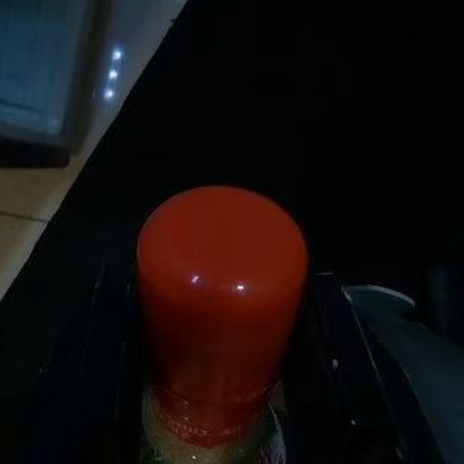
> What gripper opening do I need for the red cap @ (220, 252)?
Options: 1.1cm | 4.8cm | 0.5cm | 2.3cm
2.3cm
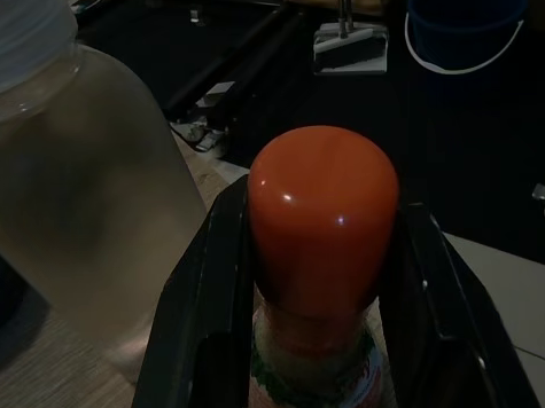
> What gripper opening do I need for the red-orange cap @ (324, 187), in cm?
2.3cm
